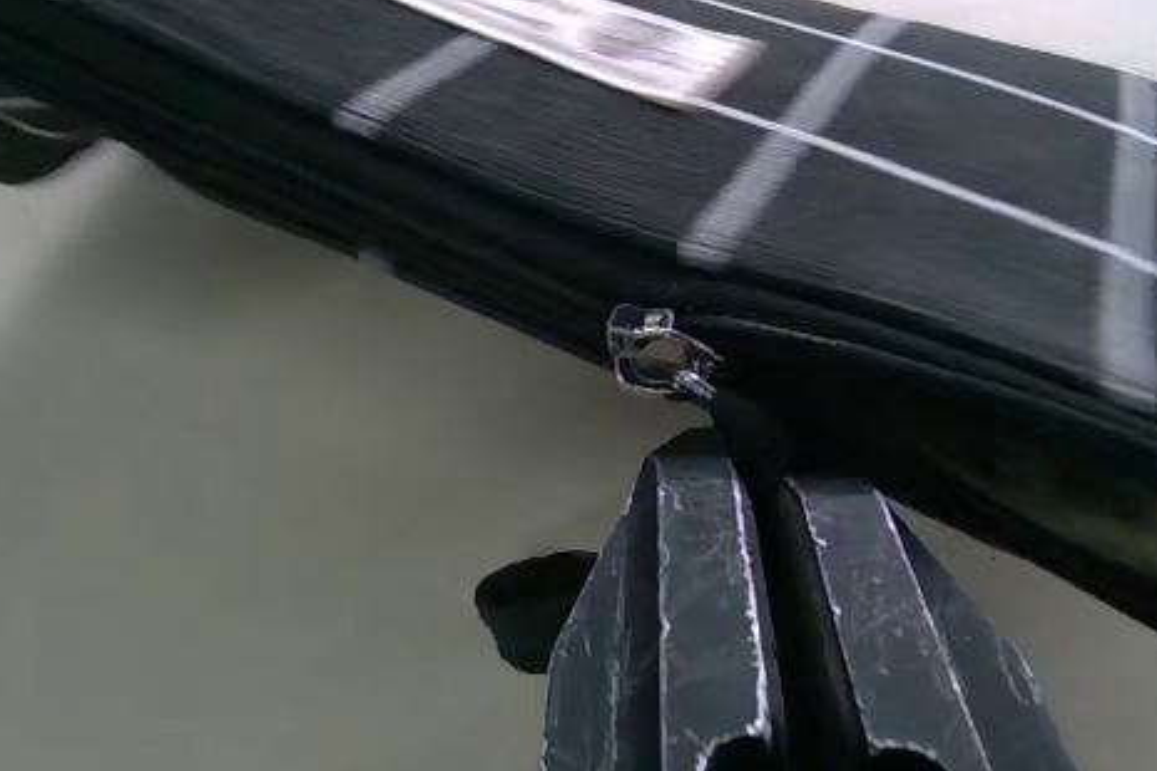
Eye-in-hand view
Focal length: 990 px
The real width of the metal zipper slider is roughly 1.1 cm.
